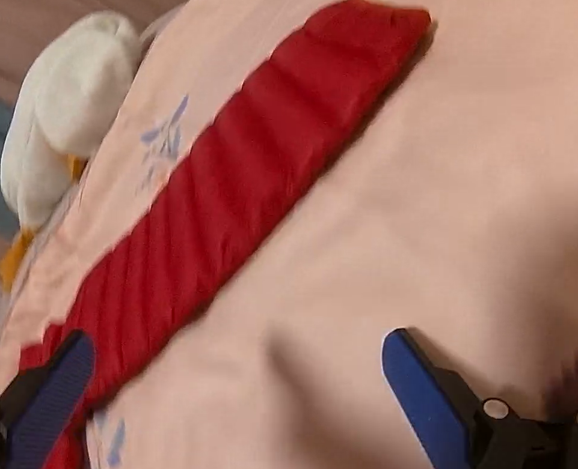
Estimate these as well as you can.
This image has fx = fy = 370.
Is the point at (342, 436) further away from the camera than the point at (86, 138)? Format: JSON
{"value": false}
distance from camera to the point at (202, 313) (m)? Format: JSON
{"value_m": 0.211}
0.1 m: is the point at (275, 102) farther than that from the camera? Format: JSON
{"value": true}
